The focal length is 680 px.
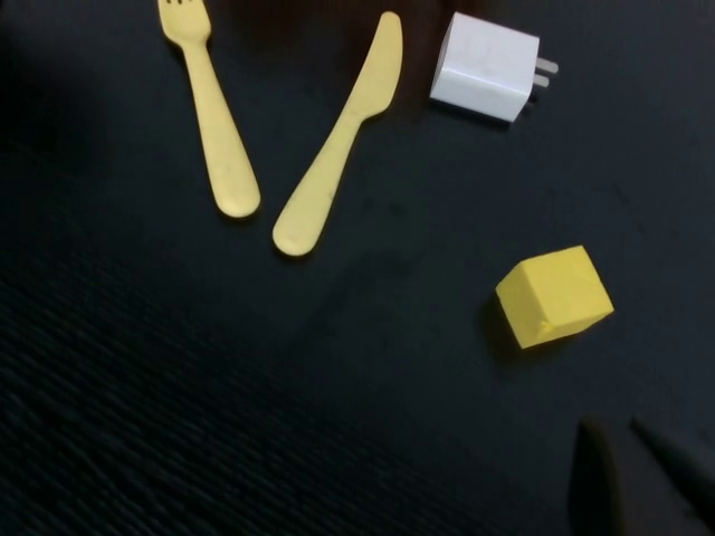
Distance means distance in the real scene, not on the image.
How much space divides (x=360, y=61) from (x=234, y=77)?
7.5 centimetres

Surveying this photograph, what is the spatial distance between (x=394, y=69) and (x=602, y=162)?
0.135 metres

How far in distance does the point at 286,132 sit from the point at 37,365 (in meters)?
0.172

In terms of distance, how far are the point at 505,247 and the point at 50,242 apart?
0.230 meters

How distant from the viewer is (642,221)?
15.49 inches

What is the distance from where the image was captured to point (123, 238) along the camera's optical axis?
1.085 ft

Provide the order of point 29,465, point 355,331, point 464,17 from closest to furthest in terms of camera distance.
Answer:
point 29,465, point 355,331, point 464,17

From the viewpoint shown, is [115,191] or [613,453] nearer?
[613,453]

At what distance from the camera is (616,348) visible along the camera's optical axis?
0.358m

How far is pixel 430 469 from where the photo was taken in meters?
0.315

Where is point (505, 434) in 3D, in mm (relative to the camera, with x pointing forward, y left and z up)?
(328, -72, -73)

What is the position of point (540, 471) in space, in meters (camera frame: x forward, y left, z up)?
(0.324, -0.088, -0.090)

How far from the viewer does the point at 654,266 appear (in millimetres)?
383

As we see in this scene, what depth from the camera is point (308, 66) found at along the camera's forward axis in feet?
1.287

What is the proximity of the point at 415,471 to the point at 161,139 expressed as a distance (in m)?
0.212

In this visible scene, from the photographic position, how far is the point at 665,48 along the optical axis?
17.78 inches

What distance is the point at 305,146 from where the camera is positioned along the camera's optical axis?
0.371 meters

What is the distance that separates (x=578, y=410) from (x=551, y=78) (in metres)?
0.208

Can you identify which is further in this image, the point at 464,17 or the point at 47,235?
the point at 464,17

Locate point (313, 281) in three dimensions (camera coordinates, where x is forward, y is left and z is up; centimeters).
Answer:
(34.0, 2.1, 0.1)

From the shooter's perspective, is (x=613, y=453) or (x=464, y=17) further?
(x=464, y=17)

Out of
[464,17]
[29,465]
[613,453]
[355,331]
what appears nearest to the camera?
[613,453]

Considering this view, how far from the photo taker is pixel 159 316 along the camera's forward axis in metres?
0.319
